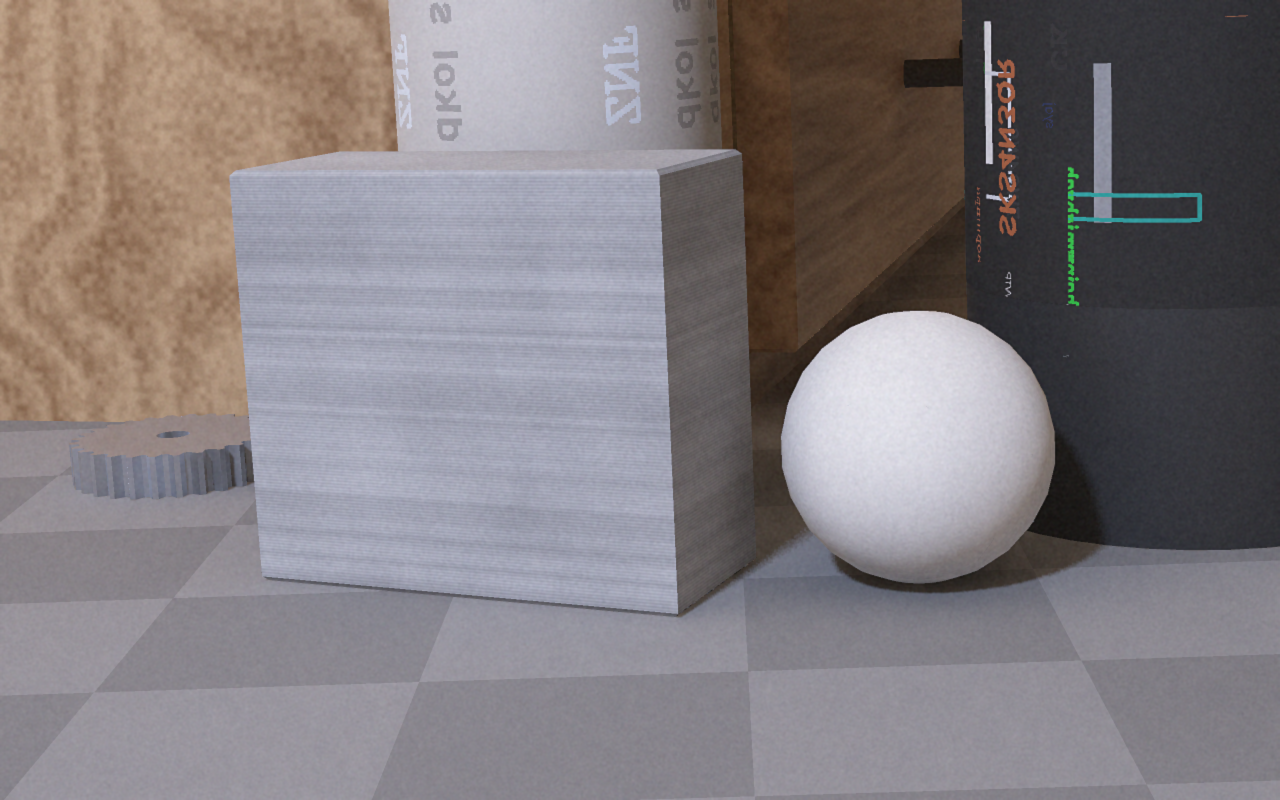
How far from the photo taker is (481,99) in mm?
377

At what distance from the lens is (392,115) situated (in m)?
0.47

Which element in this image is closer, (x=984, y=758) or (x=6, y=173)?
(x=984, y=758)

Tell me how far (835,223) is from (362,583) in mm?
197

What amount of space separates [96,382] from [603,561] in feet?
0.67

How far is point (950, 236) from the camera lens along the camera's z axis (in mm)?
755

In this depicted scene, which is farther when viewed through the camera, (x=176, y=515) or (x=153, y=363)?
(x=153, y=363)

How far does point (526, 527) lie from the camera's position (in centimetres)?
33.9

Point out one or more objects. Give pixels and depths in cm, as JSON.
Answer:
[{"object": "ball", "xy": [918, 446], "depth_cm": 32.2}, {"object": "box", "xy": [500, 373], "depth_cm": 33.6}]

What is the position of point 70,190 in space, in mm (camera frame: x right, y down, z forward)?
(-129, -47, 491)

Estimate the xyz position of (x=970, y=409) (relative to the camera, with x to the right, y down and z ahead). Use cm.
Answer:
(4.9, 0.1, 32.3)

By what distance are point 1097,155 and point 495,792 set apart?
15.1 centimetres

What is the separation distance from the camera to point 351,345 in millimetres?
346

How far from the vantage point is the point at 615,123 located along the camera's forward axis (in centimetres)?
37.7

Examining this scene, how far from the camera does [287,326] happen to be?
351 mm

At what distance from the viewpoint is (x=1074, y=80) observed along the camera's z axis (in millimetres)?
349

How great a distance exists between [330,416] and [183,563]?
0.05 m

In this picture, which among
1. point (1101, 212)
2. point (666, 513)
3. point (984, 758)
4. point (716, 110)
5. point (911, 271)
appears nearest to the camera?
point (984, 758)
